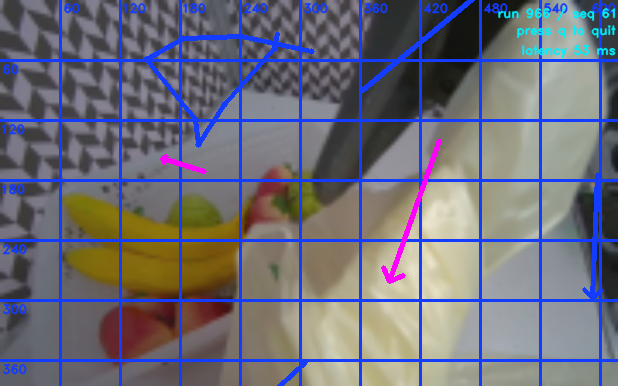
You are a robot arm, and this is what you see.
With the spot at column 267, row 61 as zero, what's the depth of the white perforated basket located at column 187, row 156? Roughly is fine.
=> -31 cm
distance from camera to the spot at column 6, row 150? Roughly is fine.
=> 40 cm
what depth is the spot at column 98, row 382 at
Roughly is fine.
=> 23 cm
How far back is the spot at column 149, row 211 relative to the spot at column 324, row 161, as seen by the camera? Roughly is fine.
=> 36 cm
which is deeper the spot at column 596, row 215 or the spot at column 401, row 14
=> The spot at column 596, row 215
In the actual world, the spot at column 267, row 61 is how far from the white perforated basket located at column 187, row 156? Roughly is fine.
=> 39 cm
